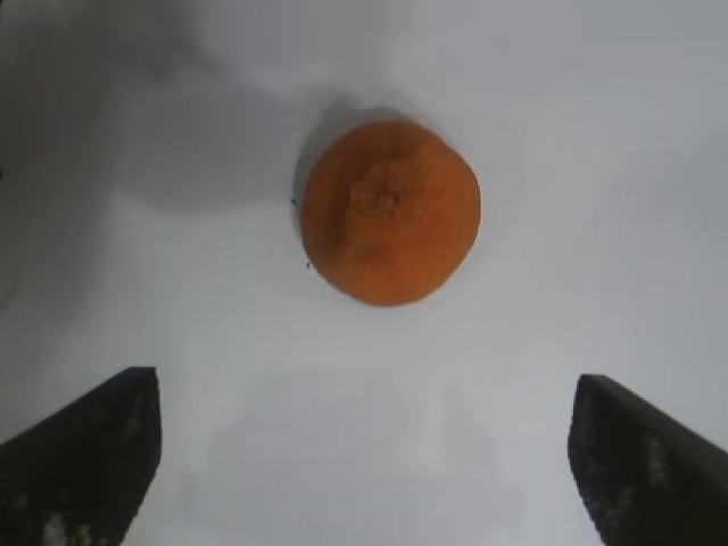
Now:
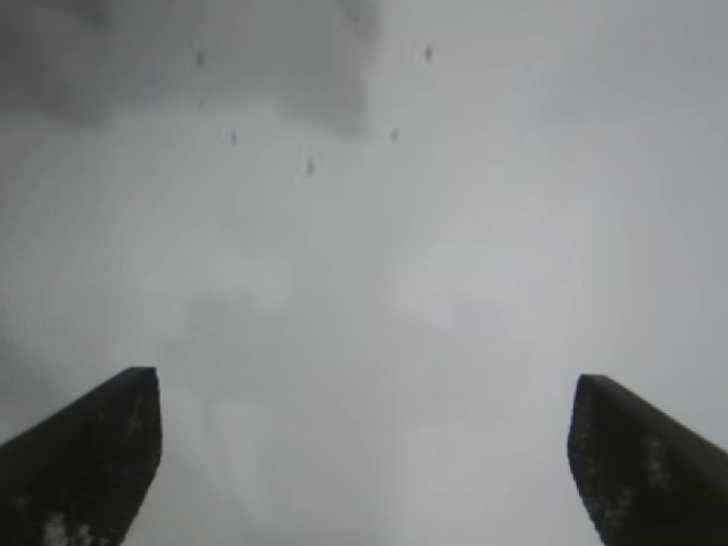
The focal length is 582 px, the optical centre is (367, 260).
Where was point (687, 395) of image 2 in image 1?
out of view
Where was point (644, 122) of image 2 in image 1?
out of view
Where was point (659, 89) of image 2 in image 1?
out of view
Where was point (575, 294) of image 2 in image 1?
out of view
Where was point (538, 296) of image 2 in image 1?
out of view
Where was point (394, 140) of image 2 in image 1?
out of view
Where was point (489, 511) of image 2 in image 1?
out of view
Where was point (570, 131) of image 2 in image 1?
out of view
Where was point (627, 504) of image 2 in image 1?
on the gripper
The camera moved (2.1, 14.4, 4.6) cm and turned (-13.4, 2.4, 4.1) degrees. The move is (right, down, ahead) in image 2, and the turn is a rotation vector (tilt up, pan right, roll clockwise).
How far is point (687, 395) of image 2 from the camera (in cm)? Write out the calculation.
Match in image 1: out of view, so can't triangulate
Depth by eye ≈ 28.9 cm
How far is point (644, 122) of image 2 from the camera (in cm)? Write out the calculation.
Match in image 1: out of view, so can't triangulate
Depth by eye ≈ 24.8 cm
